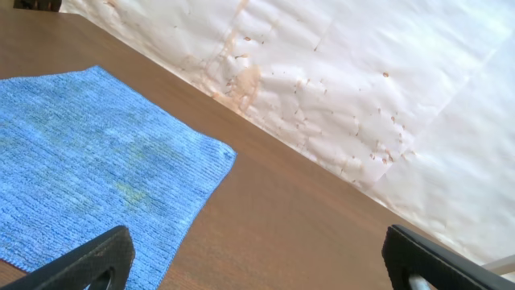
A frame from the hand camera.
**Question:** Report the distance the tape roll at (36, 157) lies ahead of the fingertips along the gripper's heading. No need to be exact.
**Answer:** I don't see the tape roll anywhere in the frame.

